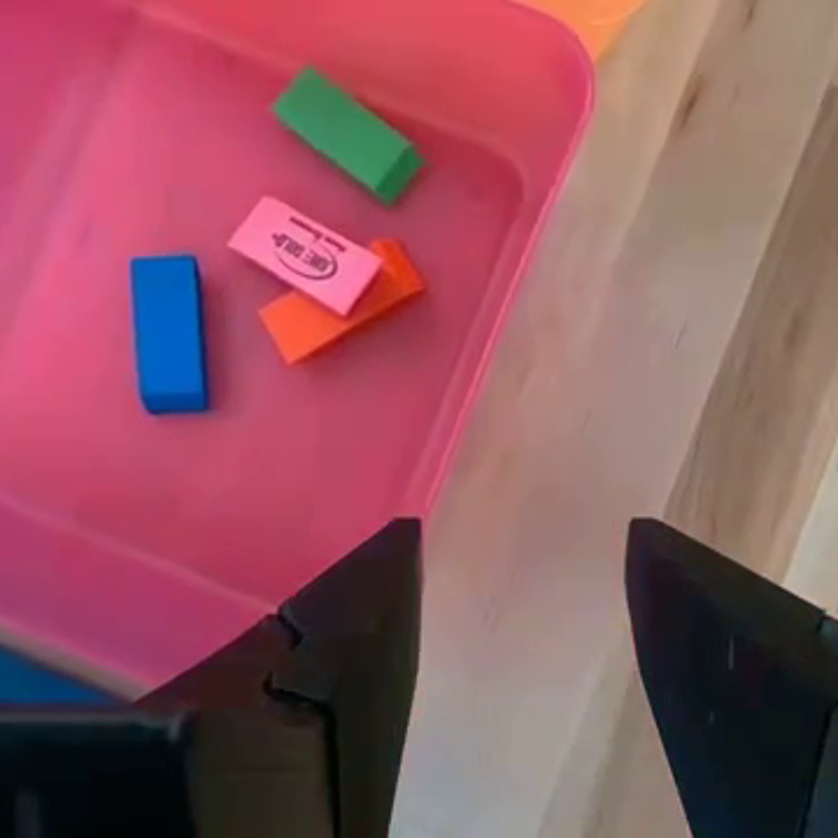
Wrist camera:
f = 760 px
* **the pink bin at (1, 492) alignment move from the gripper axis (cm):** 16 left, 5 down
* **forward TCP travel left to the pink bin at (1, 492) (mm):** 125
